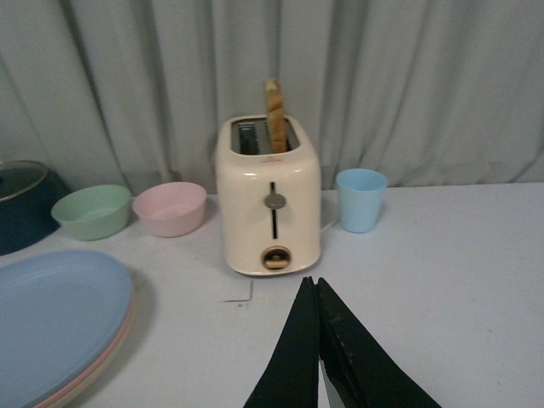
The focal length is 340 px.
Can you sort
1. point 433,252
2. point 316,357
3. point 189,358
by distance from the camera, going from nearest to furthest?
point 316,357 < point 189,358 < point 433,252

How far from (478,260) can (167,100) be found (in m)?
0.534

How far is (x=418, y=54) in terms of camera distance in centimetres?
51.4

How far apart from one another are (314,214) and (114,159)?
15.48 inches

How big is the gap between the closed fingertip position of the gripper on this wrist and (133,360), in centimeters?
33.0

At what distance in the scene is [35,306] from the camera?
419 millimetres

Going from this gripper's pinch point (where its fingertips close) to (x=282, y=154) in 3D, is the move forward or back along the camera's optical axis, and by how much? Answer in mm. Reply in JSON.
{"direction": "forward", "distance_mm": 309}

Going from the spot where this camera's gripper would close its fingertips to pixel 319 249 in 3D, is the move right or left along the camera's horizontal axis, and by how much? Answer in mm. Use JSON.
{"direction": "right", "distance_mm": 56}

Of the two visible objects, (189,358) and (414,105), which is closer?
(189,358)

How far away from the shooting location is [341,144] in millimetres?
600

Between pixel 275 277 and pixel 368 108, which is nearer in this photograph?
pixel 275 277

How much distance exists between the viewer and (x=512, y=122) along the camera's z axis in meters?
0.589

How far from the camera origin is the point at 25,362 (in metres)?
0.353

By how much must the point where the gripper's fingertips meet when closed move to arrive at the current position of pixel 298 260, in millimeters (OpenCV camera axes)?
(26, 45, 340)

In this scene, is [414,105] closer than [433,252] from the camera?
No

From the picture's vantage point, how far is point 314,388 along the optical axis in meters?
0.061

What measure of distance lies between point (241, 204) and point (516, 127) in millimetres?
527

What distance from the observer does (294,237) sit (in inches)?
16.54

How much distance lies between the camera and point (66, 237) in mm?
558

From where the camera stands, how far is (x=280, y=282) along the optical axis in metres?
0.452

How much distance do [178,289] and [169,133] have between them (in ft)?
0.898

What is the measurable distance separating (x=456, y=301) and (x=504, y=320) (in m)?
0.052

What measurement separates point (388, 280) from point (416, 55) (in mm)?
342

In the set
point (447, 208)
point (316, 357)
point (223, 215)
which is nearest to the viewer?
point (316, 357)

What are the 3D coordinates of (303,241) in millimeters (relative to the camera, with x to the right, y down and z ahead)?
(39, 43, 430)

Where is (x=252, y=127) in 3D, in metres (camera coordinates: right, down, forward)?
(-0.030, -0.125, 0.520)

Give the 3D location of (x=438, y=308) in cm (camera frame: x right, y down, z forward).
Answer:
(20.2, 12.3, 41.0)
